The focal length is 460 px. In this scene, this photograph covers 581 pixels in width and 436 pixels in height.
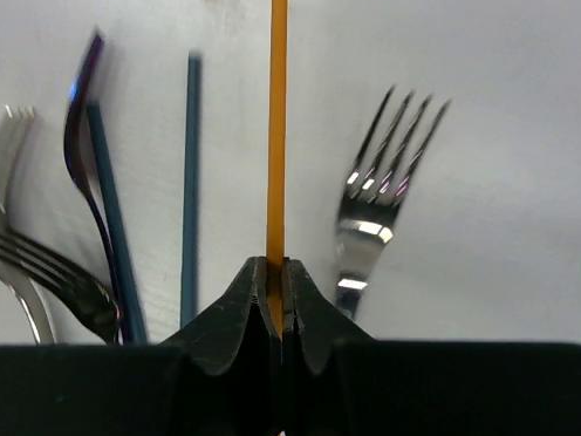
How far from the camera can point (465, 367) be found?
33 mm

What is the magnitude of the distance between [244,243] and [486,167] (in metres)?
0.103

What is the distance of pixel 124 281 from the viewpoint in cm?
19.2

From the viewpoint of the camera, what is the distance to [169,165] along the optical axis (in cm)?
18.6

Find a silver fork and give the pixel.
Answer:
(377,208)

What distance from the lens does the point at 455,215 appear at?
19.0cm

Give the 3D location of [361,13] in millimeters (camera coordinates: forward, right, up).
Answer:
(174, 27, 78)

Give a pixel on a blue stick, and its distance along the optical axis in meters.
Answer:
(192,195), 0.187 meters

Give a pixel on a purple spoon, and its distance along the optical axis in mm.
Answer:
[76, 140], 180 mm

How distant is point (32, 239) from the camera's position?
191mm

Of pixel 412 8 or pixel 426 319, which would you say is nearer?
pixel 412 8

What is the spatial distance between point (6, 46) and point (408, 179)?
16.9cm

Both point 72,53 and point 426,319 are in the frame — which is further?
point 426,319

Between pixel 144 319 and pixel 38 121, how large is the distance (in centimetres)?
9.4

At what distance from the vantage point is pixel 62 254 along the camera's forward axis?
19.3 cm

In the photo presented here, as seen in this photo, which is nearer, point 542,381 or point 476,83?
point 542,381

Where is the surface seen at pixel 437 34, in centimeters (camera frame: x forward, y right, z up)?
(17.6, 5.6, 7.0)

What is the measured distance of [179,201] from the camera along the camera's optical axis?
0.618 feet

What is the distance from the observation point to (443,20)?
175mm

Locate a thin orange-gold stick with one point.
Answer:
[278,101]

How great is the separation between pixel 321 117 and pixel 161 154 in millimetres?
66
